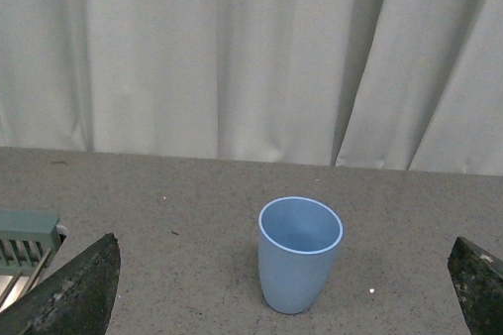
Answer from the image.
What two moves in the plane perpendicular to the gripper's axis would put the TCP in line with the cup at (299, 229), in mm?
You'd move 49 mm to the right and 190 mm down.
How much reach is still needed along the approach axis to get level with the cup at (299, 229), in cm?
Roughly 25.9 cm ahead of the tips.
